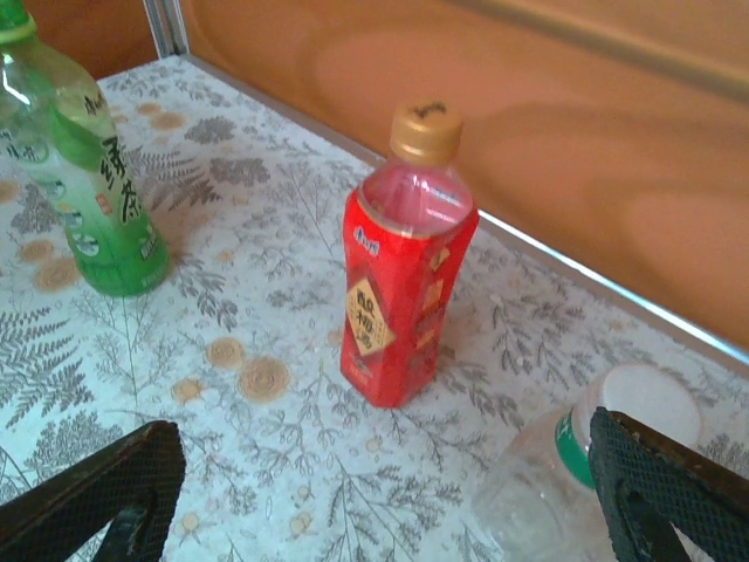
Operator: If a wiper moved rightward across the whole photo, which would it pass later, the white cap @ column 638, row 391 or the red bottle @ column 412, row 216?
Robot: the white cap
Operator: Would a person facing the camera see the white cap @ column 638, row 391 to the left of the red bottle @ column 412, row 216?
Robot: yes
Operator: Does moving the green cap @ column 25, row 26 to the image centre require increasing its x-coordinate?
Robot: yes
Operator: Suppose a half-photo thumbnail must include the green cap @ column 25, row 26. Which half, left or right, should it show?
Robot: left
Operator: Cutting away the image from the bottom up, is the red bottle @ column 412, row 216 gone before the white cap @ column 638, row 391?
Robot: no
